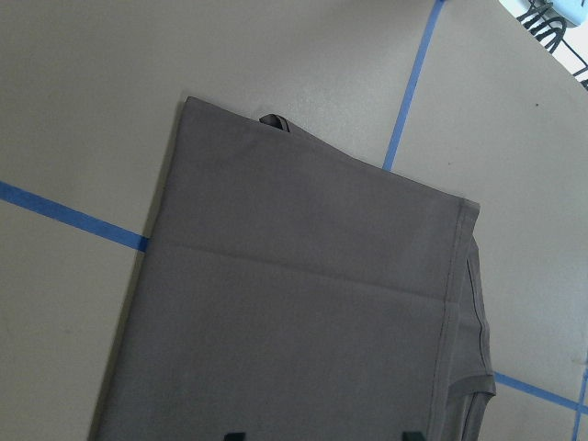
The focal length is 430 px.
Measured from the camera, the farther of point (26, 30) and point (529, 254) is point (529, 254).
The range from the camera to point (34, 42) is 26.8 cm.
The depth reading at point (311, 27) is 36.9 cm.
